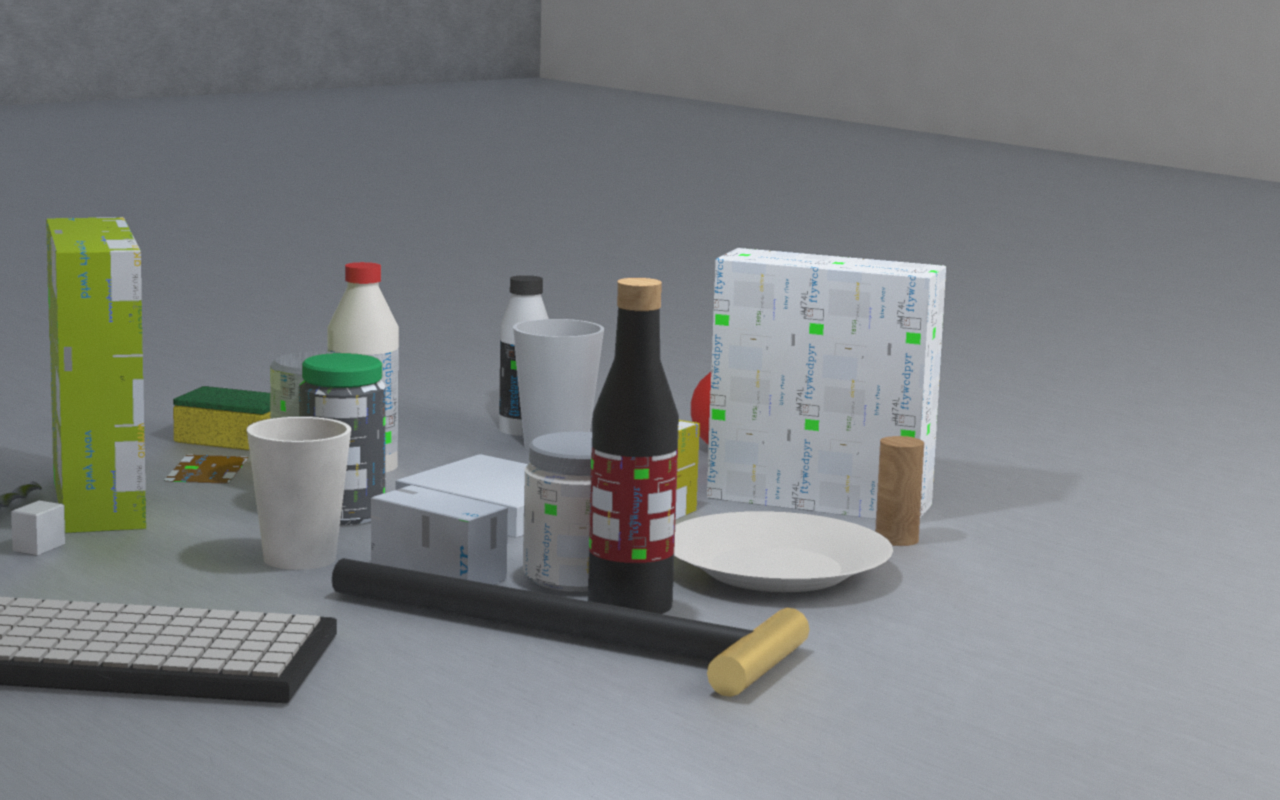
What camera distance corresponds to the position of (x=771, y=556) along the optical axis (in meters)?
1.746

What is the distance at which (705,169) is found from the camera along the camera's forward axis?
12.872 feet

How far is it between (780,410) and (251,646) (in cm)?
55.7

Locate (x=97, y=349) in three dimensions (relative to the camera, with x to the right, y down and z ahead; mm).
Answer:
(-407, -38, 1740)

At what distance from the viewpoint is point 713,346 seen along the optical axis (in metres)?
1.884

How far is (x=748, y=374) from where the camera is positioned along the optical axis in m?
1.879

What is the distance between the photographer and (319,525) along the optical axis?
1688 millimetres

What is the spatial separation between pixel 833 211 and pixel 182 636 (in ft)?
6.990

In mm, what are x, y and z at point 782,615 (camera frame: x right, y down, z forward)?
(95, 143, 1540)

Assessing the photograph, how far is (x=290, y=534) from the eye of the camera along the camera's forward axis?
1.684m

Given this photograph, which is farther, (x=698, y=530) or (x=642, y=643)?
(x=698, y=530)

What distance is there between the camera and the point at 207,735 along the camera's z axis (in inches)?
54.12

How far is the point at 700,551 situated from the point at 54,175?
2172 mm

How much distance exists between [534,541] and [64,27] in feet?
10.638

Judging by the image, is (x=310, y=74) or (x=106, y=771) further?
(x=310, y=74)

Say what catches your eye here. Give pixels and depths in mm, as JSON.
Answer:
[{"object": "plate", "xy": [779, 549], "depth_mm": 1764}, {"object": "cylinder", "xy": [899, 489], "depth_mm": 1786}]

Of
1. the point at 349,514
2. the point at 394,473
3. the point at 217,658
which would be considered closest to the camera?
the point at 217,658

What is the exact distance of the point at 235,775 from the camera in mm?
1317
